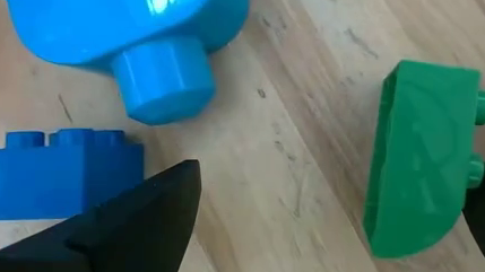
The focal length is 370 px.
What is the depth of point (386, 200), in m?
0.082
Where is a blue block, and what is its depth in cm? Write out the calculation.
Location: (31, 181)
Opposite edges: (33, 132), (36, 218)
Span in the image = sqrt((36 - 33)^2 + (218 - 132)^2) = 86 px
Real span ≈ 2.3 cm
Distance = focal length * real span / span in the image = 370 * 2.3 / 86 = 9.9 cm
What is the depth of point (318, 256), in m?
0.117
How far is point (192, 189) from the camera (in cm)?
10.1
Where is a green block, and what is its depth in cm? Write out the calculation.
Location: (427, 166)
Opposite edges: (414, 253), (442, 65)
Span in the image = sqrt((442 - 414)^2 + (253 - 65)^2) = 190 px
Real span ≈ 4.3 cm
Distance = focal length * real span / span in the image = 370 * 4.3 / 190 = 8.4 cm
